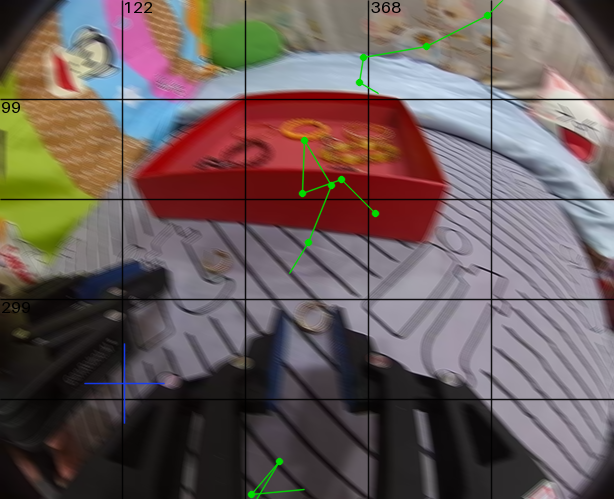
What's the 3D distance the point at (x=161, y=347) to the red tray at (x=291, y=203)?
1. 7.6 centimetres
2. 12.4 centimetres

2

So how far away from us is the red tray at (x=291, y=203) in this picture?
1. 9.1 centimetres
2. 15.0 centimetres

2

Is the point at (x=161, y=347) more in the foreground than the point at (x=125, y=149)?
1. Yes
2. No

1

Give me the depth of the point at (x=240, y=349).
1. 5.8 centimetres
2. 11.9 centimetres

2

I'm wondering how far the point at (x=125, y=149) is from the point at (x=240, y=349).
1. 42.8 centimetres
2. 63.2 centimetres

1

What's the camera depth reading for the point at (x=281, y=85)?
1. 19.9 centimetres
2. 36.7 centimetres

2

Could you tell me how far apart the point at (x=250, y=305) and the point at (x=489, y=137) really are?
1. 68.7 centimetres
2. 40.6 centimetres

2

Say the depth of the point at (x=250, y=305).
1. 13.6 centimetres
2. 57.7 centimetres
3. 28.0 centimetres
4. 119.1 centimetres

1

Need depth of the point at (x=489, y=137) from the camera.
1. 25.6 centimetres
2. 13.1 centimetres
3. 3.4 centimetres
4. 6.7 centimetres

1

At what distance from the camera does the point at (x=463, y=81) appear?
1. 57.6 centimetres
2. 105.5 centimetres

1

